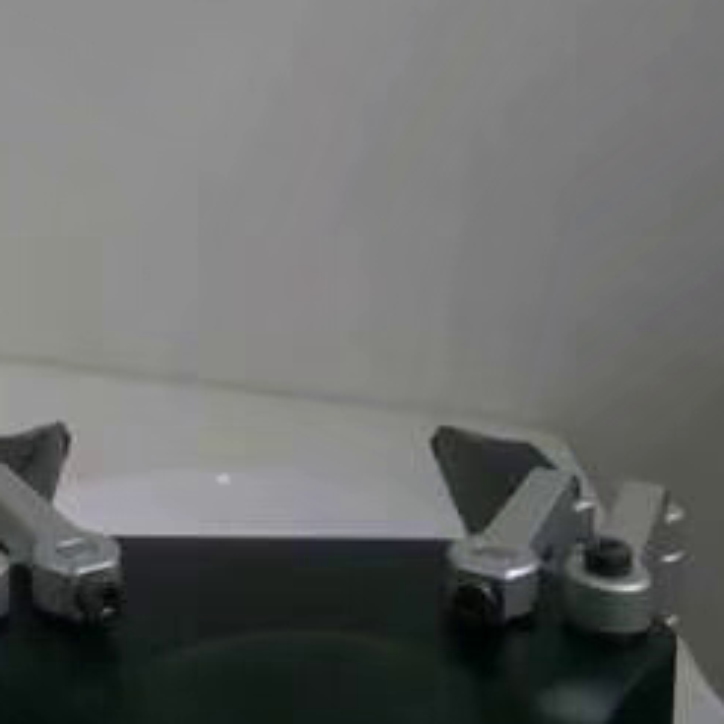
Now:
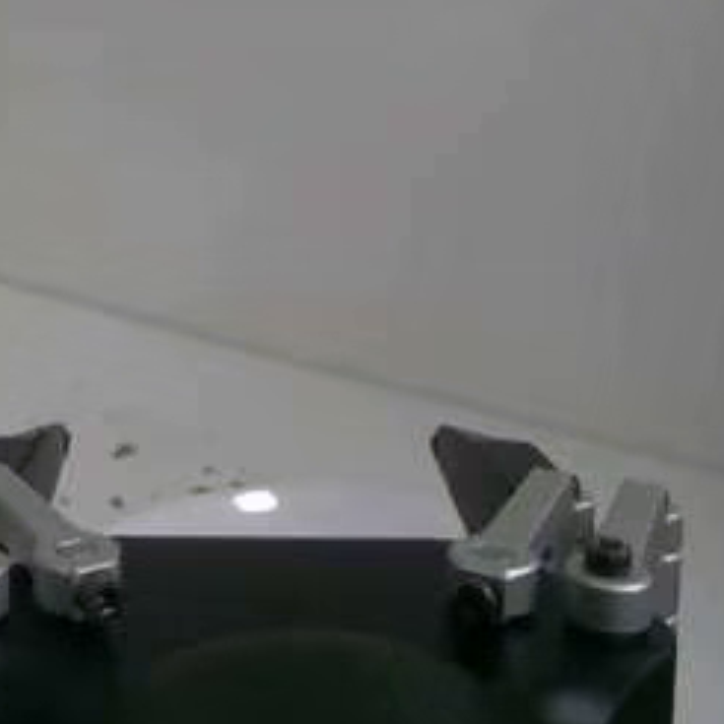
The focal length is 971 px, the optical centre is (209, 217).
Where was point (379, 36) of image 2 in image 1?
[167, 85]
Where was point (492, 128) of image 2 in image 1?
[271, 152]
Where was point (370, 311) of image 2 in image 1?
[195, 320]
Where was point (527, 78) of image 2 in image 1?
[294, 106]
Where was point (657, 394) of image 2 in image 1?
[441, 357]
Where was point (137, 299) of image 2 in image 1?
out of view
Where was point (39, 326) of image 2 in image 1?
out of view
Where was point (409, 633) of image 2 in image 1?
on the gripper
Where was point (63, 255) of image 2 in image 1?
out of view
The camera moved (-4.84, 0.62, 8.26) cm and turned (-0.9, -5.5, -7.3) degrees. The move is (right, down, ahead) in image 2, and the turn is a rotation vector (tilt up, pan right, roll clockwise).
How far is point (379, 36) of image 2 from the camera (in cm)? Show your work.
Match in image 1: (167, 85)
Lens distortion: small
Without the rotation = (167, 85) rotated by (0.9, 5.5, 7.3) degrees = (278, 71)
Parallax in x = 278 - 379 = -101 px
Pixels from centre = 278 - 209 = 69 px
Depth = (focal length * move right - pixels from centre * move ahead) / parallax = (971 * (-4.84) - 69 * 8.26) / (-101) = (-4699.64 - 569.94) / (-101) = -5269.58 / (-101) = 52.2 cm
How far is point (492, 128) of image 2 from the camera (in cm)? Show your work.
Match in image 1: (271, 152)
Lens distortion: small
Without the rotation = (271, 152) rotated by (0.9, 5.5, 7.3) degrees = (374, 150)
Parallax in x = 374 - 492 = -118 px
Pixels from centre = 374 - 209 = 165 px
Depth = (focal length * move right - pixels from centre * move ahead) / parallax = (971 * (-4.84) - 165 * 8.26) / (-118) = (-4699.64 - 1362.9) / (-118) = -6062.54 / (-118) = 51.4 cm
